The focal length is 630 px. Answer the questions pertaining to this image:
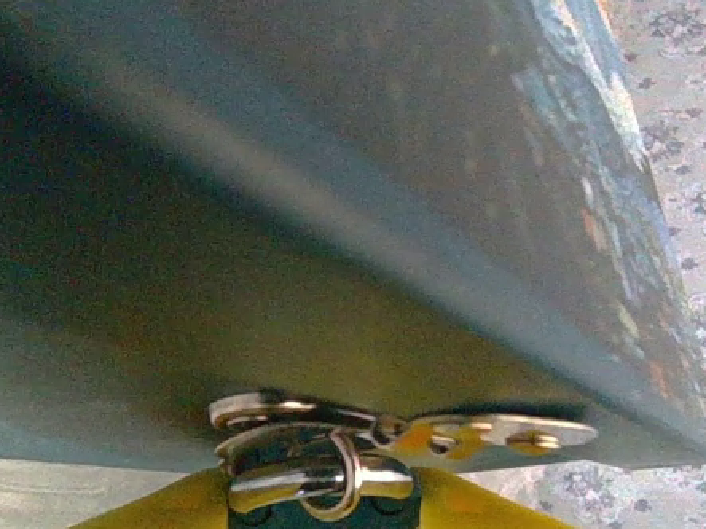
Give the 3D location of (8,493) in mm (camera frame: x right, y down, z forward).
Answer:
(-80, 53, 139)

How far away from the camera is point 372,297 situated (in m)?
0.048

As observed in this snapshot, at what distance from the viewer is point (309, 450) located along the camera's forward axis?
81 millimetres

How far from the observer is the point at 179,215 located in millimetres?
38

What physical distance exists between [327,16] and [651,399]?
0.065m

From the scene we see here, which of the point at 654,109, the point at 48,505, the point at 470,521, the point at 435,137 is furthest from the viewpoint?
the point at 654,109

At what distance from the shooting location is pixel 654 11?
0.648 meters

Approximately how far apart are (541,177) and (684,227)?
2.035 feet

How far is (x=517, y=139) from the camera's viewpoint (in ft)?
0.215

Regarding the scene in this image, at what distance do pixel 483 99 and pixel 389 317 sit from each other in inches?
0.96

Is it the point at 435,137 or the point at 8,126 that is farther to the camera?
the point at 435,137

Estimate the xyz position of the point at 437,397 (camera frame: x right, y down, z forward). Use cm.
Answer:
(1.0, 1.5, 7.2)

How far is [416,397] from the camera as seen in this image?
72mm

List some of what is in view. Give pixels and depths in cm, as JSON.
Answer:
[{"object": "hasp", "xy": [498, 432], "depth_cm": 8.0}]

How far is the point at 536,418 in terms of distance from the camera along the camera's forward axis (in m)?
0.079

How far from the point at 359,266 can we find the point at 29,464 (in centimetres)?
13.4

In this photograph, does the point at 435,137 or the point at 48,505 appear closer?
the point at 435,137

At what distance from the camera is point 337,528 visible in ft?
0.279
